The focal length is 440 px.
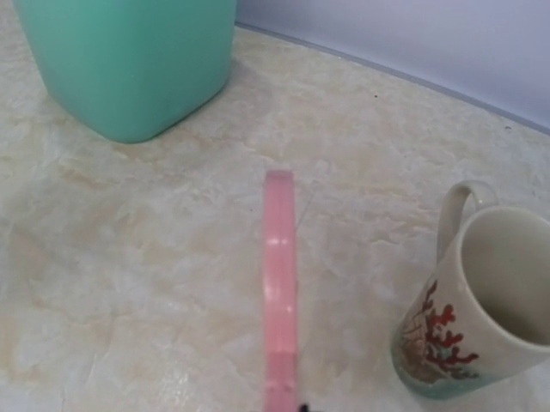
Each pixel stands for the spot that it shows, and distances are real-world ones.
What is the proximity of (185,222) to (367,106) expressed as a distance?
263 mm

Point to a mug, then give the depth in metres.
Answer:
[468, 299], 0.210 metres

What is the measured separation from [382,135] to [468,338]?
30.2cm

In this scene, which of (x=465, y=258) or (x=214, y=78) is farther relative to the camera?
(x=214, y=78)

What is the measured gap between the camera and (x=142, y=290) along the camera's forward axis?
343 mm

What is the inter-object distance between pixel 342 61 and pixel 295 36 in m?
0.09

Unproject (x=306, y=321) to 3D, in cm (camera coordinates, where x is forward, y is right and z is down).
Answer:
(34.0, 2.8, 9.1)

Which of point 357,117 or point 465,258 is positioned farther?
point 357,117

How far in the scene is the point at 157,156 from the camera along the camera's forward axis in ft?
1.42

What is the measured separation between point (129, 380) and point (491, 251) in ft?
0.87

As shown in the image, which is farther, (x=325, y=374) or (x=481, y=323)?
(x=325, y=374)

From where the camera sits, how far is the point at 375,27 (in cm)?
55.2

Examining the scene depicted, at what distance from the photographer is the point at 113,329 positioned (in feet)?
1.05

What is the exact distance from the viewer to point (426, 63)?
1.840 feet

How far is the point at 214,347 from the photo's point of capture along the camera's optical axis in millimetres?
320

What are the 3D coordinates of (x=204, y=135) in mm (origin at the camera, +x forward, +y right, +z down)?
(455, -70, -75)

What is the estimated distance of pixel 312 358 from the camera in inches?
12.66

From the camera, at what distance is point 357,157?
1.495 feet
